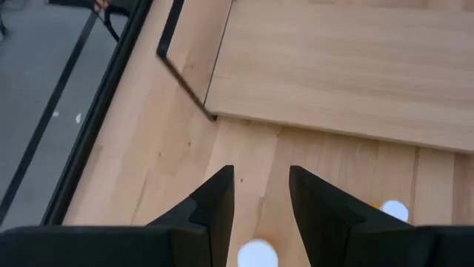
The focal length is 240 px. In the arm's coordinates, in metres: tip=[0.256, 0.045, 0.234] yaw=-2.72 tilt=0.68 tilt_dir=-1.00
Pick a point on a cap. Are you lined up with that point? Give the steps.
Cap: pixel (258, 254)
Where the gripper would land if it went straight down: (267, 203)
Offset right in the picture ~ -0.012 m
Offset up in the picture ~ -0.058 m
Picture right, in the arm's axes = (cos(yaw), sin(yaw)) = (cos(-2.72), sin(-2.72)) = (-0.912, -0.409)
Picture up, in the arm's axes = (-sin(yaw), cos(yaw)) = (0.409, -0.912)
Move = offset right * picture right + offset up * picture up = -0.012 * (-0.912, -0.409) + (-0.058) * (0.409, -0.912) = (-0.013, 0.058) m
Goal = tip + move = (0.256, 0.045) + (-0.013, 0.058) = (0.243, 0.103) m
Distance to move = sqrt((-0.013)**2 + 0.058**2) = 0.059 m
Lined up (within 0.02 m)? 0.059 >= 0.02, so no
